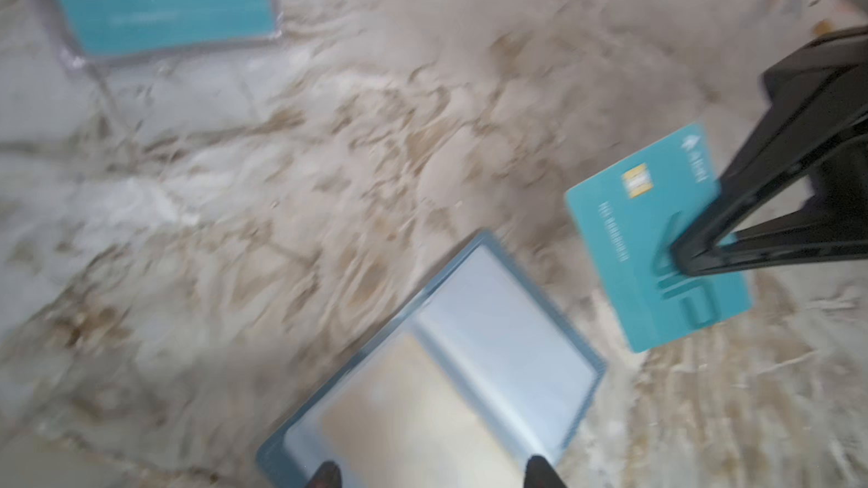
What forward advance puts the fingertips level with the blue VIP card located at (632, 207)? 3.5 in
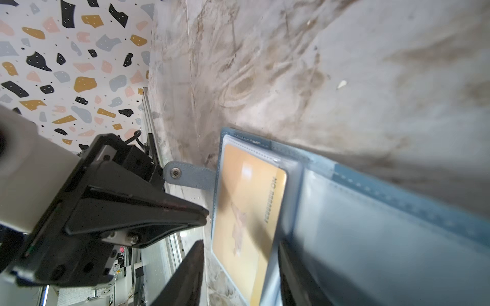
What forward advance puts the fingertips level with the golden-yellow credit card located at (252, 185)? 0.8 in
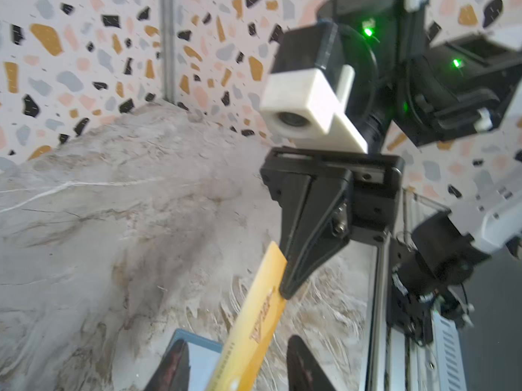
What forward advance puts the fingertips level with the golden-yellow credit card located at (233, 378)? 0.9 in
